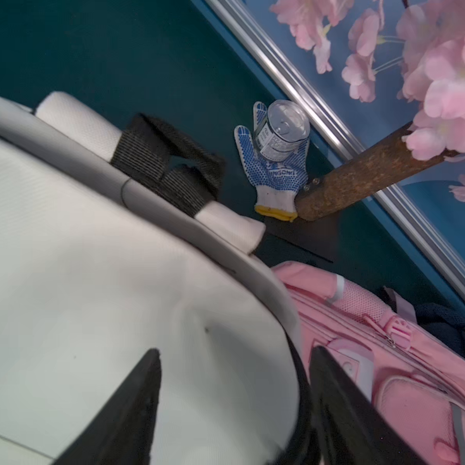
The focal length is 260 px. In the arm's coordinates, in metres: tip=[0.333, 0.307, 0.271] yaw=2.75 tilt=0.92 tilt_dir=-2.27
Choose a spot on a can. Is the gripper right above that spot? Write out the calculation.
Can: pixel (281, 129)
Spot straight below the gripper: (151, 350)
Error right in the image ≈ 0.164 m
Error up in the image ≈ 0.311 m
Image right, in the arm's axes = (cos(yaw), sin(yaw)) = (cos(2.75), sin(2.75)) = (-0.924, 0.382)
Image up, in the arm's axes = (-sin(yaw), cos(yaw)) = (-0.382, -0.924)
Move = error right × image right + error up × image up = 0.164 × (-0.924, 0.382) + 0.311 × (-0.382, -0.924) = (-0.270, -0.225) m
Goal = tip + move = (0.333, 0.307) + (-0.270, -0.225) = (0.063, 0.082) m
Length of the move = √((-0.270)² + (-0.225)²) = 0.351 m
Lined up (within 0.02 m)? 0.351 ≥ 0.02, so no
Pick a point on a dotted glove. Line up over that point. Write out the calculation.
Dotted glove: pixel (278, 173)
Spot straight below the gripper: (151, 350)
Error right in the image ≈ 0.180 m
Error up in the image ≈ 0.264 m
Image right, in the arm's axes = (cos(yaw), sin(yaw)) = (cos(2.75), sin(2.75)) = (-0.924, 0.382)
Image up, in the arm's axes = (-sin(yaw), cos(yaw)) = (-0.382, -0.924)
Move = error right × image right + error up × image up = 0.180 × (-0.924, 0.382) + 0.264 × (-0.382, -0.924) = (-0.267, -0.175) m
Goal = tip + move = (0.333, 0.307) + (-0.267, -0.175) = (0.066, 0.132) m
Length of the move = √((-0.267)² + (-0.175)²) = 0.319 m
Lined up to begin with (within 0.02 m)? 0.319 ≥ 0.02, so no
